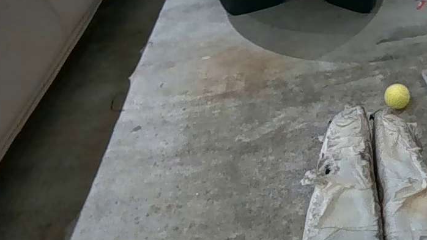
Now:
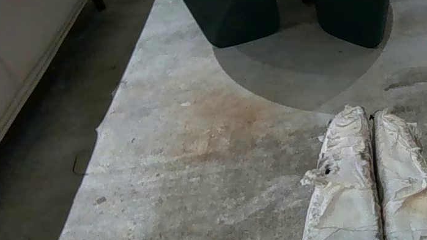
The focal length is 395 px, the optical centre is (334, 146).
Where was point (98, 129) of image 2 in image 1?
[130, 78]
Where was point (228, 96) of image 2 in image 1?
[242, 51]
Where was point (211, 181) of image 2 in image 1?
[230, 112]
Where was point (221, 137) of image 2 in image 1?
[237, 81]
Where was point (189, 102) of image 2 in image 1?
[208, 56]
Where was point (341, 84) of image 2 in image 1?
[339, 40]
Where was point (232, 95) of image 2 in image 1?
[245, 50]
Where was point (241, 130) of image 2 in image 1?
[254, 75]
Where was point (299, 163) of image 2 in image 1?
[304, 98]
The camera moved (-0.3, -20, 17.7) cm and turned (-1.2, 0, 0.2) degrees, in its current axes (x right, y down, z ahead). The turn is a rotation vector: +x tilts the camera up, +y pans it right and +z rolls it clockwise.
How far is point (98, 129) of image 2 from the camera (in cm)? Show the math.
Same point in image 1: (130, 78)
Lens distortion: small
With the camera's turn undone = (130, 78) rotated by (1.2, 0, -0.2) degrees = (129, 70)
Disparity in y = 70 - 129 = -59 px
Pixels from centre = 70 - 146 = -76 px
Depth = (focal length * move down - pixels from centre * move ahead) / disparity = (395 * (-20) - (-76) * 17.7) / (-59) = (-7900 - (-1345.2)) / (-59) = -6554.8 / (-59) = 111.1 cm
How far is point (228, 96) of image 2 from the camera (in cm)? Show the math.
Same point in image 1: (242, 51)
Lens distortion: small
With the camera's turn undone = (242, 51) rotated by (1.2, 0, -0.2) degrees = (241, 43)
Disparity in y = 43 - 96 = -53 px
Pixels from centre = 43 - 146 = -103 px
Depth = (focal length * move down - pixels from centre * move ahead) / disparity = (395 * (-20) - (-103) * 17.7) / (-53) = (-7900 - (-1823.1)) / (-53) = -6076.9 / (-53) = 114.7 cm
